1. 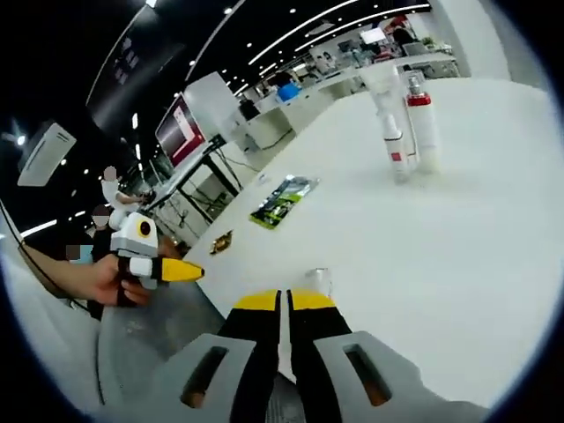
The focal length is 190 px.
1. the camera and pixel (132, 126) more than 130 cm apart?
Yep.
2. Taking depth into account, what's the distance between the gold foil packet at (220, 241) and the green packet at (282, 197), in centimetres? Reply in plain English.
They're about 18.4 cm apart.
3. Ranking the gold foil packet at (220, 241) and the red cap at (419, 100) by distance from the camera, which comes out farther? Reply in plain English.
The gold foil packet, it's more distant.
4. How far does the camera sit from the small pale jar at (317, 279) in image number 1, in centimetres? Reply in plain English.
Around 22.9 cm.
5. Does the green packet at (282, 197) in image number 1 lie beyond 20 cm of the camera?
Yep.
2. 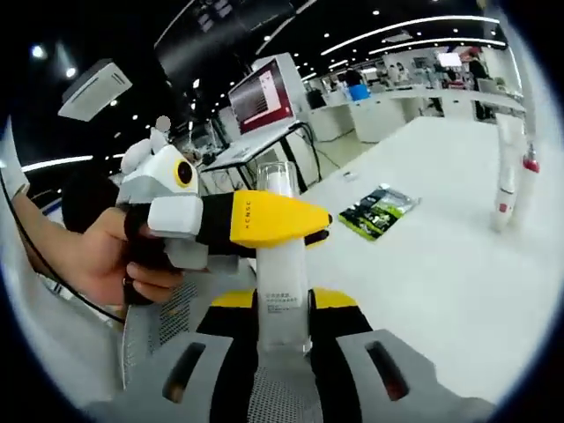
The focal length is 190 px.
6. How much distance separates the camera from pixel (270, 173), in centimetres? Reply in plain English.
Roughly 11.9 cm.
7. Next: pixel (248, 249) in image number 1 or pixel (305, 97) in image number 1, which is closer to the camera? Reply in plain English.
It's pixel (248, 249) in image number 1.
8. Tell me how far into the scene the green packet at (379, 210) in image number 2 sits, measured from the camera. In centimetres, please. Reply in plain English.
I'd say 34.6 cm.
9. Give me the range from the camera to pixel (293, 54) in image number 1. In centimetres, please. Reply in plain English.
The camera is 444.6 cm from pixel (293, 54) in image number 1.
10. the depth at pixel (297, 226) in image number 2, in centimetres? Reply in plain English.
Somewhere near 8.6 cm.
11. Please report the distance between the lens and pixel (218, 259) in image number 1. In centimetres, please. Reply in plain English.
Its depth is about 38.5 cm.
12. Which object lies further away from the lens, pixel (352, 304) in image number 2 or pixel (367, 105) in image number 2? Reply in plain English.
The more distant is pixel (367, 105) in image number 2.
